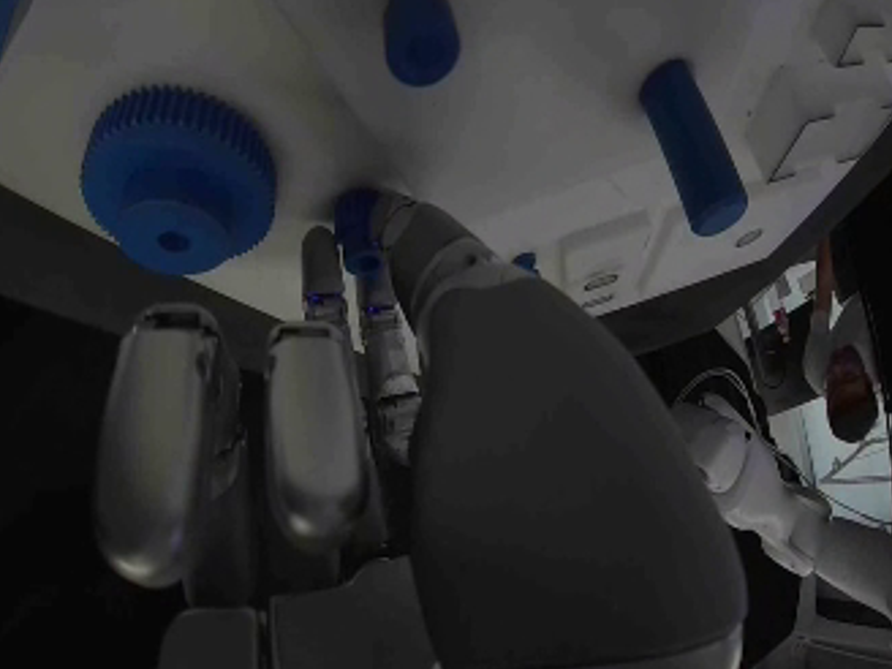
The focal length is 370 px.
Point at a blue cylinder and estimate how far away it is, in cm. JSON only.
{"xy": [689, 145], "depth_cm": 7.7}
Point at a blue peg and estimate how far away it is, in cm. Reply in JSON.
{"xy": [422, 25], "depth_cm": 5.0}
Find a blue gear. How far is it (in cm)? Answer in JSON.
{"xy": [175, 178], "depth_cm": 7.4}
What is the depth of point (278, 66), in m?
0.074
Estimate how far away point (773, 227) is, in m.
0.209
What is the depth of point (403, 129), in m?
0.089
